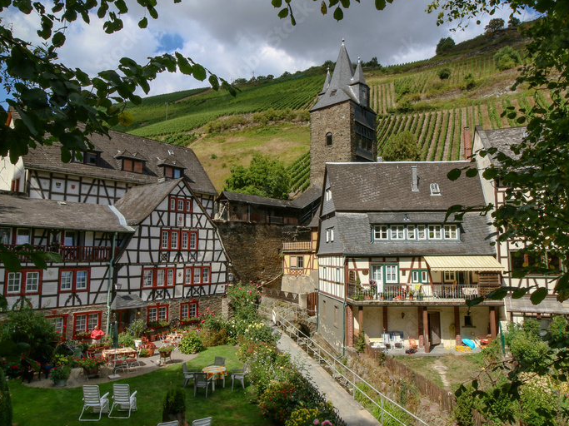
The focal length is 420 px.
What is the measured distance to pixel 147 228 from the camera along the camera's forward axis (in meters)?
22.5

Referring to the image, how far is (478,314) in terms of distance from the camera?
20210 millimetres

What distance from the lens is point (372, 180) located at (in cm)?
2462

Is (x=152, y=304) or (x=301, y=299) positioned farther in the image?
(x=301, y=299)

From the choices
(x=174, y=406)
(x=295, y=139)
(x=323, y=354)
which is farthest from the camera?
(x=295, y=139)

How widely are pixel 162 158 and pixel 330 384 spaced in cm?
2496

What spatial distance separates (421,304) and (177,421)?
13.0m

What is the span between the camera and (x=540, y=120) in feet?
13.7

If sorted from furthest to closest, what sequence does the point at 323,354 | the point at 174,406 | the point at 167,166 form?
the point at 167,166 → the point at 323,354 → the point at 174,406

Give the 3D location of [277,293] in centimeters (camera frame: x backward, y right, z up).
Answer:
(-3060, -41, -582)

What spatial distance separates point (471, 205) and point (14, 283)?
72.5 ft

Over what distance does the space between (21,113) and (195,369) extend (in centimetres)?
1510

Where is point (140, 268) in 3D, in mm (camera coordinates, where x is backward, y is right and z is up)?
(-22099, -7290, -2836)

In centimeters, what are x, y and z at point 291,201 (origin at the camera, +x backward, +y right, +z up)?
(-3865, 78, 102)

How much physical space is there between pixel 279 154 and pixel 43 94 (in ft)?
226

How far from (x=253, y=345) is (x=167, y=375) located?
3189 millimetres

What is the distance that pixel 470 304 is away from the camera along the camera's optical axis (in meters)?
3.32

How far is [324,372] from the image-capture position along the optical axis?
1704 centimetres

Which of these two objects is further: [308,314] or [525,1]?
[308,314]

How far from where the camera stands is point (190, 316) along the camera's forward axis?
23797 mm

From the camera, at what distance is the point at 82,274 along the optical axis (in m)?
20.3

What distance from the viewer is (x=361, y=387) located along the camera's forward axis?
50.2 feet

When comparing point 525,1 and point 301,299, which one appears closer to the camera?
point 525,1
